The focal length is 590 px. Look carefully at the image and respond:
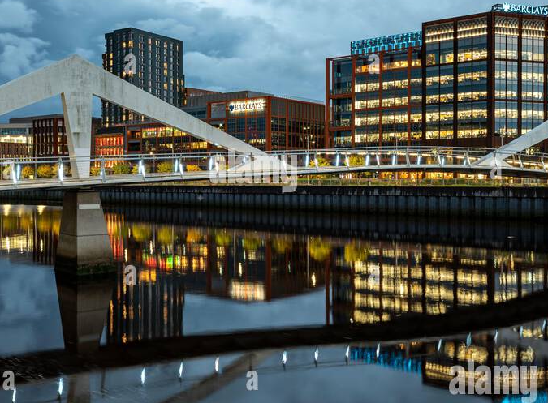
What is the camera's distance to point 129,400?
41.4 feet

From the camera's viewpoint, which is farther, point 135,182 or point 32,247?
point 32,247

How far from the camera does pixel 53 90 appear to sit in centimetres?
2477

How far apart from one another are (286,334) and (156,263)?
57.5 ft

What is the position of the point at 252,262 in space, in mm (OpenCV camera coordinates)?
(-1404, 3823, 37026)

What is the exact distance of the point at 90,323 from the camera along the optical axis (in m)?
19.9

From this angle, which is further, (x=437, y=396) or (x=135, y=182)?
(x=135, y=182)

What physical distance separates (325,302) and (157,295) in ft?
23.4

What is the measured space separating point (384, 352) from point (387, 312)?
223 inches

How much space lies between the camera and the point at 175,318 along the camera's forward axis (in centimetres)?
2131

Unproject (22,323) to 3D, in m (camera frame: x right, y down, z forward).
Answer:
(-8.60, 4.19, 19.92)

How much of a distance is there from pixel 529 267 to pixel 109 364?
87.0ft

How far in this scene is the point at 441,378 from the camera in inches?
574

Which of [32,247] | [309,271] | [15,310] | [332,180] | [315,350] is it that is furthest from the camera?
[332,180]

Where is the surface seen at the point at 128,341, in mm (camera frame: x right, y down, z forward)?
(-4391, 4240, 17697)

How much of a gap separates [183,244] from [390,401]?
34.5 metres

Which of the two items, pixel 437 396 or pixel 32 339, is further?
pixel 32 339

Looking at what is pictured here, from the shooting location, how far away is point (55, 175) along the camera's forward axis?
2399 centimetres

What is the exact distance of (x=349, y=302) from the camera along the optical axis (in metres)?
24.6

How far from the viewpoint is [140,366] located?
49.9 ft

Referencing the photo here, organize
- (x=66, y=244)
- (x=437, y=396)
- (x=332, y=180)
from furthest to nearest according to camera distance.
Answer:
(x=332, y=180)
(x=66, y=244)
(x=437, y=396)

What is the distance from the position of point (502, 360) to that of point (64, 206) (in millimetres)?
19793

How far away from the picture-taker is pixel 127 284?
27449 mm
